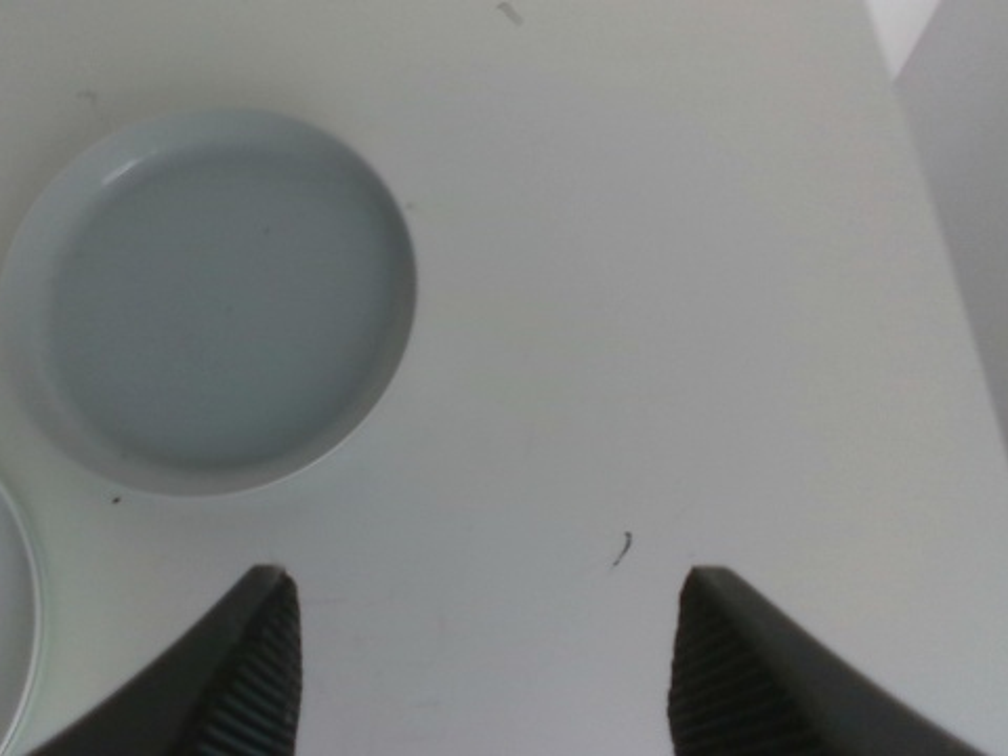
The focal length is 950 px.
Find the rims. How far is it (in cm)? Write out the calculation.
Position in the image: (206, 301)
Edge pixels: (24, 392), (397, 205)
Apparent size = √((397 − 24)² + (392 − 205)²) = 417 px
True size ≈ 18.2 cm
Distance = focal length × true size / apparent size = 950 × 18.2 / 417 = 41.5 cm
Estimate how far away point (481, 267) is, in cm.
42.4
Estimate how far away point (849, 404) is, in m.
0.391
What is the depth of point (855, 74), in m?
0.432
